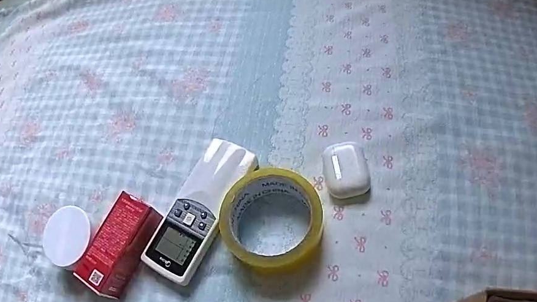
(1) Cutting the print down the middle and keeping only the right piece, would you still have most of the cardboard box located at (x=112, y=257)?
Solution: No
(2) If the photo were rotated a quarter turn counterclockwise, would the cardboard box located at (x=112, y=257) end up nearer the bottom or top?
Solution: Bottom
